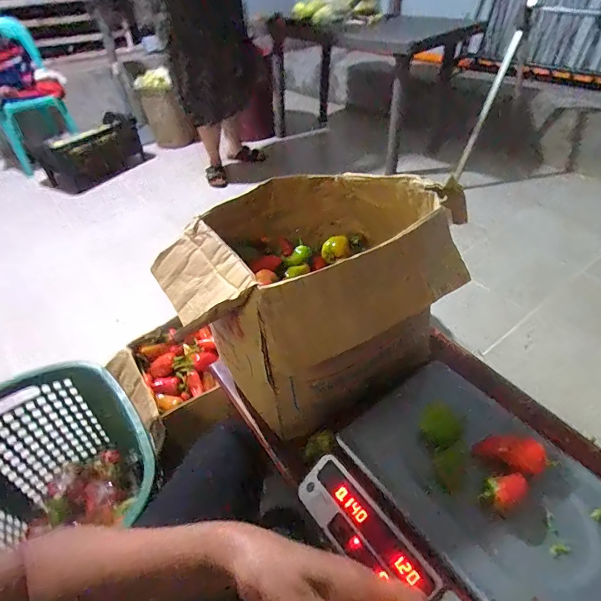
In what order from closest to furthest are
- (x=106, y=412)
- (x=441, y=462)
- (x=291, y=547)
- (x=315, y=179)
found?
1. (x=291, y=547)
2. (x=441, y=462)
3. (x=315, y=179)
4. (x=106, y=412)

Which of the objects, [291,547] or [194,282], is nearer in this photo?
[291,547]

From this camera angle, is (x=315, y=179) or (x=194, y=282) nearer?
(x=194, y=282)

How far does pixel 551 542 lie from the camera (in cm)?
44.9

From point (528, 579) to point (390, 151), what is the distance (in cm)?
215.8

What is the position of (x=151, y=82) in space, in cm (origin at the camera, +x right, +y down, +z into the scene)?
(-91.1, -133.1, 237.3)

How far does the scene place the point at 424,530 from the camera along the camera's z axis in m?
0.481

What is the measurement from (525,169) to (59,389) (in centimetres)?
276.5

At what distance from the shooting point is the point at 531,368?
1.273 meters

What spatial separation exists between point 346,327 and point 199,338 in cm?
58.8

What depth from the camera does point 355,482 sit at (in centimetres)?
54.0

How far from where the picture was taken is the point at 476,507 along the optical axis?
480 mm

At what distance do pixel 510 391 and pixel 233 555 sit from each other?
634mm

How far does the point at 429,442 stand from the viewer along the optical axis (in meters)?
0.532

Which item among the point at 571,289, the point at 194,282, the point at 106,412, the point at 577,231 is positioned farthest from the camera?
the point at 577,231

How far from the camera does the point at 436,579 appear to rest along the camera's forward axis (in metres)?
0.449

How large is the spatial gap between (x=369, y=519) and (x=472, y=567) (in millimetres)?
128

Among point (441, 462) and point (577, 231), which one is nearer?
point (441, 462)

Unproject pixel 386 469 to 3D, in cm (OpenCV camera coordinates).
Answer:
(11.8, 23.2, 53.5)

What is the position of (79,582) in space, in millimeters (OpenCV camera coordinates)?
(-162, 207, 286)

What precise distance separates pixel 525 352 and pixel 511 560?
103.3 cm

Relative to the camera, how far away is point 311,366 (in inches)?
22.10

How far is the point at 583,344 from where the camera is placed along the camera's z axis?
4.484ft
